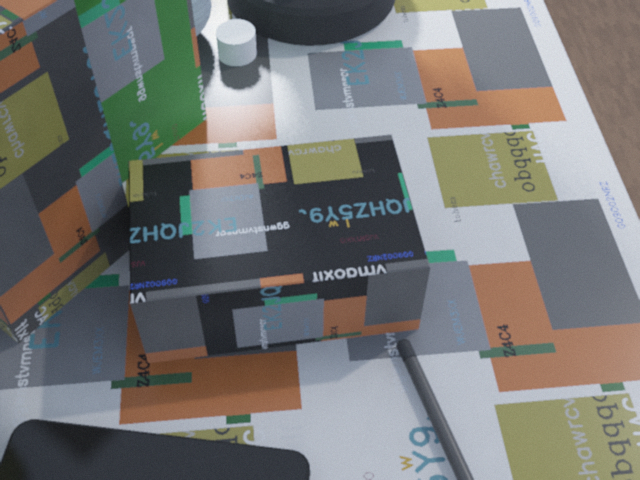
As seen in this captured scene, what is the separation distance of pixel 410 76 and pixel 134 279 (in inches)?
11.68

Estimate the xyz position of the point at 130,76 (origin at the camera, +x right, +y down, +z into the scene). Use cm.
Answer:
(-11.7, -10.1, 51.4)

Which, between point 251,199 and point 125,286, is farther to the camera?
point 125,286

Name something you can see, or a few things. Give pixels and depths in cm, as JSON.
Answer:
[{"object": "box", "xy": [273, 248], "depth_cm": 45.0}]

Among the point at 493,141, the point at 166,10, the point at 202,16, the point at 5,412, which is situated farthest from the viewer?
the point at 202,16

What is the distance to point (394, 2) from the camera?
26.87 inches

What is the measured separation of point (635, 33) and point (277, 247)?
1590 mm

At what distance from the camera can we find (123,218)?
0.505 metres

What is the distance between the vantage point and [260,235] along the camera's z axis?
45.5cm

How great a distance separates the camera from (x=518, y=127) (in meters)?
0.600

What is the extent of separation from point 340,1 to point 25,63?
12.22 inches

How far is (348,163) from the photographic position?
1.607 feet

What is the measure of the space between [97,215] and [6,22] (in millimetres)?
142

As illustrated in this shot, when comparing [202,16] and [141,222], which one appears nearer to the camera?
[141,222]

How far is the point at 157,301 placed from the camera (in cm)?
43.0

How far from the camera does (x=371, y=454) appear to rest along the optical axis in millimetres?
444

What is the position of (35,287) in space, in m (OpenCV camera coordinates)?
(-0.161, 0.027, 0.470)

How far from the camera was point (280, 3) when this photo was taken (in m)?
0.632
